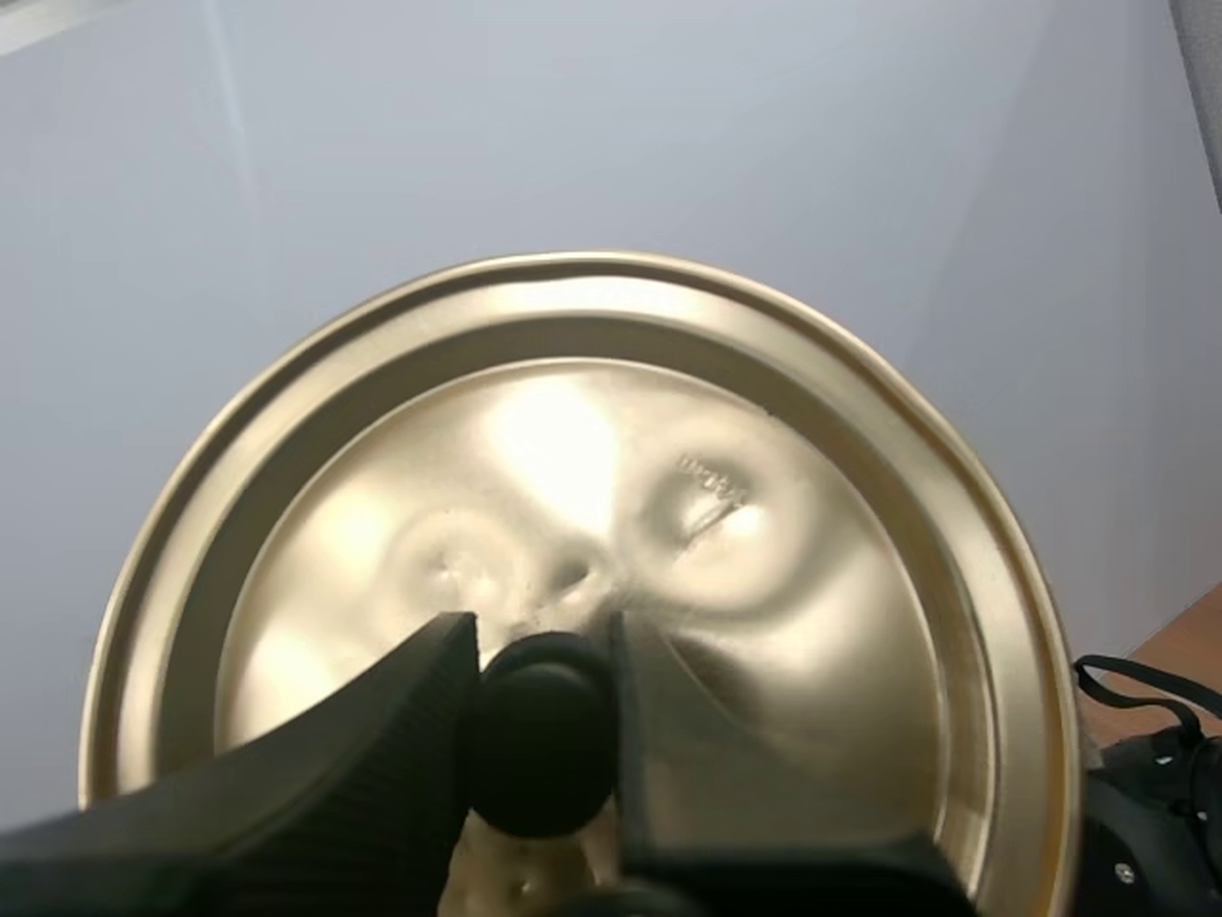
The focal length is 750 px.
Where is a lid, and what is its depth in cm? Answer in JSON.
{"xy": [545, 440], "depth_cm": 14.5}
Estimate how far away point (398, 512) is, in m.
0.145
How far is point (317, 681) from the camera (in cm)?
14.2
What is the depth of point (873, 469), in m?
0.135
